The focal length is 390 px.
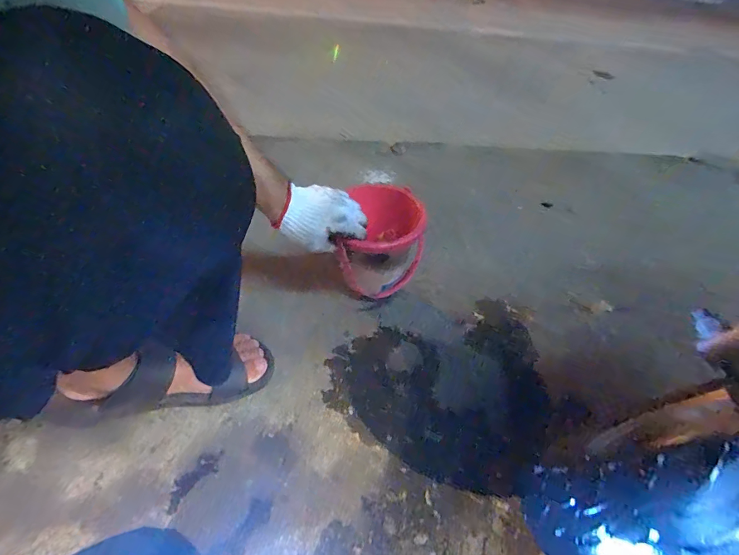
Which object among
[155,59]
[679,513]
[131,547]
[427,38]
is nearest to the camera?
[155,59]

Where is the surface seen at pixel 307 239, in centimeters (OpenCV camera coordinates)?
(-8.1, -4.9, 50.0)

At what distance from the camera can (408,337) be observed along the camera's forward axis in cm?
63.5

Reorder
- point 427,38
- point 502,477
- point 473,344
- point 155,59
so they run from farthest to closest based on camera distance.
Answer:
point 427,38, point 473,344, point 502,477, point 155,59

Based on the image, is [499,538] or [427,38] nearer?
[499,538]

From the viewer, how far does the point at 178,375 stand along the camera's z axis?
46.2 centimetres

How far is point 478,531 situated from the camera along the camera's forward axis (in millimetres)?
436

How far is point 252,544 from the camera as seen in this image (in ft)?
1.30

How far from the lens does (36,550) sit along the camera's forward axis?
367 millimetres

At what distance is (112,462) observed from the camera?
1.416 feet

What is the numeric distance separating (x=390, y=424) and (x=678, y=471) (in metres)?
0.35

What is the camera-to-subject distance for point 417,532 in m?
0.43

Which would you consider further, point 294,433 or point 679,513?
point 294,433

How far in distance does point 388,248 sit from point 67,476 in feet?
1.49

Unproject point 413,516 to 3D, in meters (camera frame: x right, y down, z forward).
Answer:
(0.047, 0.262, 0.439)

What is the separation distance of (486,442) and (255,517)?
0.29 meters

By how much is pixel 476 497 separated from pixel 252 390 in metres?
0.30

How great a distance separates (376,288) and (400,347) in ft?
0.33

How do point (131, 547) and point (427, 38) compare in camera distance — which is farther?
point (427, 38)

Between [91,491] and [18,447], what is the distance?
0.344 ft

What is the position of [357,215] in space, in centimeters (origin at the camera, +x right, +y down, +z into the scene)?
(-1.7, -8.4, 52.8)

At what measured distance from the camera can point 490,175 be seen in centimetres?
117.8

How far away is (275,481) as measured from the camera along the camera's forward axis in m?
0.44
